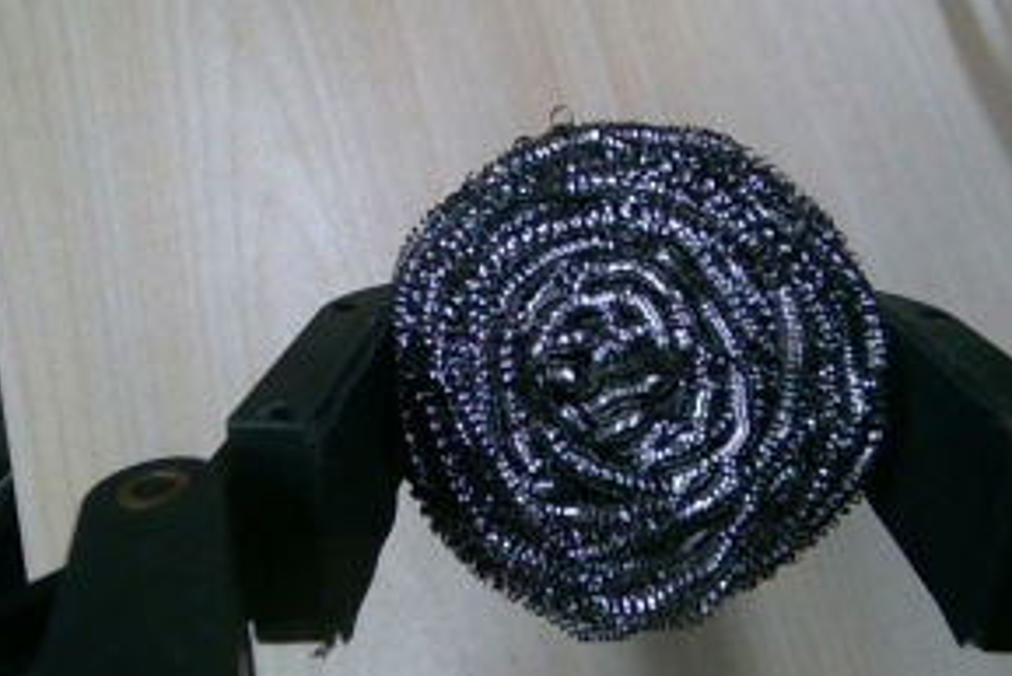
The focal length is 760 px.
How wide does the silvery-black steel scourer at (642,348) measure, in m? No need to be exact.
About 0.05 meters.
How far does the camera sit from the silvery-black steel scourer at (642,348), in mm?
About 72 millimeters.
